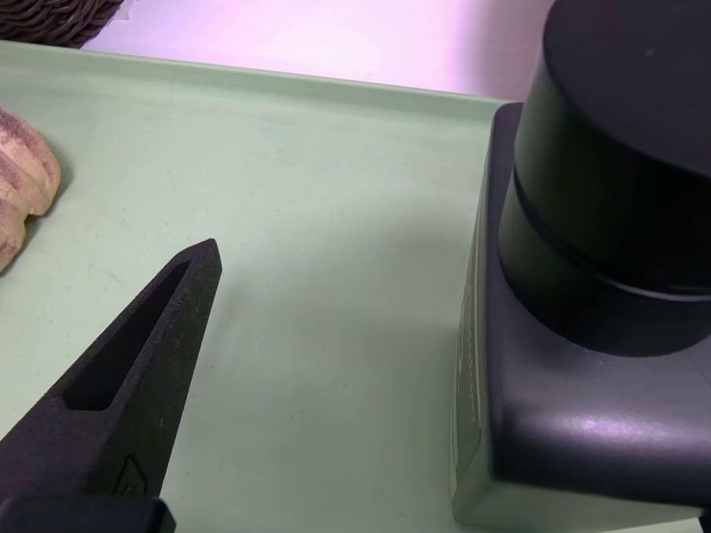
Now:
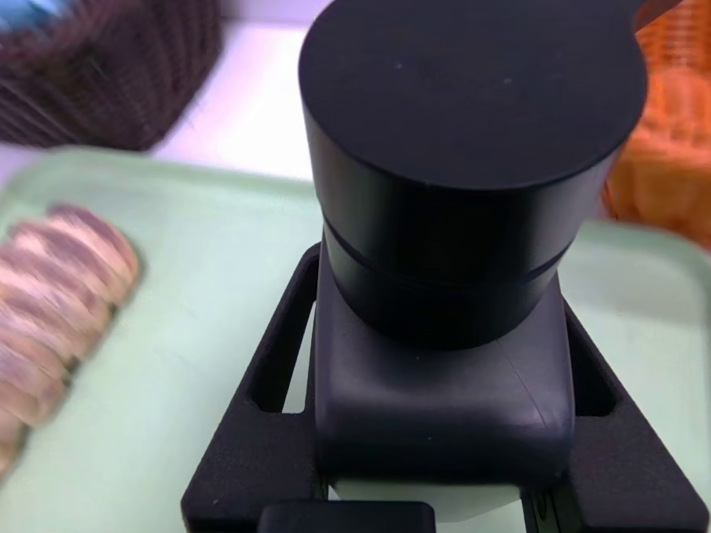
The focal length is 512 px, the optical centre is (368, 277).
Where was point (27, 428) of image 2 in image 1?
out of view
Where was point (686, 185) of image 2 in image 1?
hidden
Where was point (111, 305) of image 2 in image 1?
[26, 214]
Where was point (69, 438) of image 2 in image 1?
out of view
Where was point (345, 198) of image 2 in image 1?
on the gripper
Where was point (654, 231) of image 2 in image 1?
hidden
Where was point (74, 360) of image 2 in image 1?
out of view
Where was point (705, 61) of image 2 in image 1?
out of view
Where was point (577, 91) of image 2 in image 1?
on the gripper
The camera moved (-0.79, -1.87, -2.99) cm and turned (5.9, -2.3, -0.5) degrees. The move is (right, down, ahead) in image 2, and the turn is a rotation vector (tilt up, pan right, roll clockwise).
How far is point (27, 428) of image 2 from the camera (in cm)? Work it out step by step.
Match in image 1: out of view, so can't triangulate
Depth by eye ≈ 21.5 cm
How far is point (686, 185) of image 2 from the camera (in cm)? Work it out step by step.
Match in image 1: hidden, so can't triangulate
Depth by eye ≈ 19.2 cm
